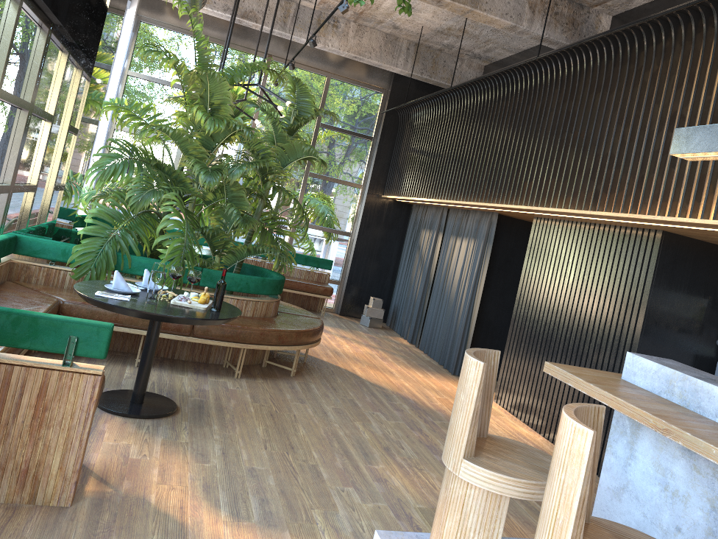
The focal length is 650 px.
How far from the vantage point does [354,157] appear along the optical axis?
1073cm

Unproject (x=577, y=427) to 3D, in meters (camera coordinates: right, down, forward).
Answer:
(0.68, 0.49, 2.02)

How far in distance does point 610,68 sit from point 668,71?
712mm

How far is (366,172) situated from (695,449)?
8661 mm

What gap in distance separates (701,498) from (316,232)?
8308 millimetres

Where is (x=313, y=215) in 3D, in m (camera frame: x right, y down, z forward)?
(-0.74, -0.88, 10.68)

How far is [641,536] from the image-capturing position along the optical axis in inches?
90.7

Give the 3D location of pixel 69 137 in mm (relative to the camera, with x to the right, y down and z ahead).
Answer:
(-2471, -1139, 5774)

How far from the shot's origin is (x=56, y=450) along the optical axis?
10.5 feet

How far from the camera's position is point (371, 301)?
10291 mm

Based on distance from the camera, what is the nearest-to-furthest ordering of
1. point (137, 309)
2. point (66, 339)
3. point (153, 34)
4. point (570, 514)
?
point (570, 514), point (66, 339), point (137, 309), point (153, 34)

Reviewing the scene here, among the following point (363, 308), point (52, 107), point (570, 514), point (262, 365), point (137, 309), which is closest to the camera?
point (570, 514)

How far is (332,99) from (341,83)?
11.9 inches

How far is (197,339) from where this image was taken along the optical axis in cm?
567

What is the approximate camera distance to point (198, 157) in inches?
256

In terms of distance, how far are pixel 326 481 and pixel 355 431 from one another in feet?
3.46

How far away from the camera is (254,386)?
5.77m

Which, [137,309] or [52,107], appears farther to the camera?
[52,107]

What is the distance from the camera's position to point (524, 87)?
6.51 m

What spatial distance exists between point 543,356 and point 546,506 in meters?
4.33

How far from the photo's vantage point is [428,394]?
677 cm

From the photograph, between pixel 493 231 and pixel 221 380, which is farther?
pixel 493 231

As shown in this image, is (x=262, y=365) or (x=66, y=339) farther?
(x=262, y=365)
